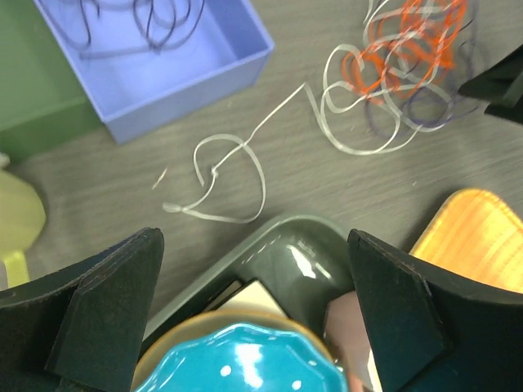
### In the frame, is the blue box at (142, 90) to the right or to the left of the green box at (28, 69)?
right

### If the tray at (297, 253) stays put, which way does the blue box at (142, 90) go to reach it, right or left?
right

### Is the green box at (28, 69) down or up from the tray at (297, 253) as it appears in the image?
up

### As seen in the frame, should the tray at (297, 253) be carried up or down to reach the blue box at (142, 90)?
up

